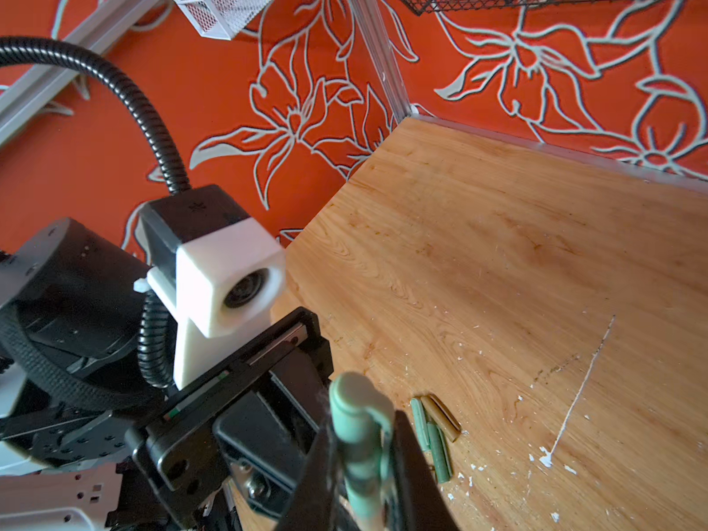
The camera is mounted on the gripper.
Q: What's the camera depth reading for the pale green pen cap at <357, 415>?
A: about 7.4 cm
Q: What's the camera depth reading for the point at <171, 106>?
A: about 49.5 cm
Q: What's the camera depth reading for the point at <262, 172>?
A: about 63.0 cm
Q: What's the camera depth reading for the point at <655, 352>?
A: about 30.8 cm
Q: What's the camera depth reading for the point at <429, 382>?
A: about 40.2 cm
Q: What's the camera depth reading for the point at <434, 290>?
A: about 46.4 cm
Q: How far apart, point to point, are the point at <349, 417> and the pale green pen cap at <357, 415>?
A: about 0.2 cm
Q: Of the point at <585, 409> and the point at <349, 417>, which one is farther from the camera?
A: the point at <585, 409>
